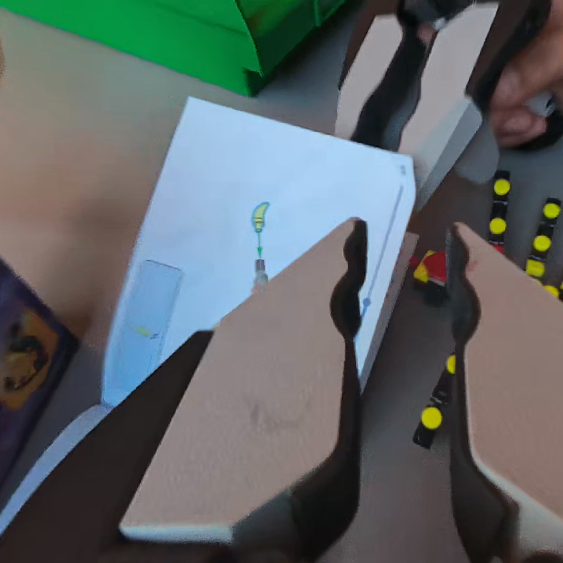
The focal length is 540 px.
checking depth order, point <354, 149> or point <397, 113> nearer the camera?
point <354, 149>

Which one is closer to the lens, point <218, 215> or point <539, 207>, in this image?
point <218, 215>

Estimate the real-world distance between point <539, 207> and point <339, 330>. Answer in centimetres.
roughly 22.8 centimeters

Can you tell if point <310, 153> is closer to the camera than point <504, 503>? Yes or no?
no

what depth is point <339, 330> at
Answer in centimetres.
roughly 9.5 centimeters

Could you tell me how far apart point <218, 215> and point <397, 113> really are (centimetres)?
roughly 9.9 centimeters

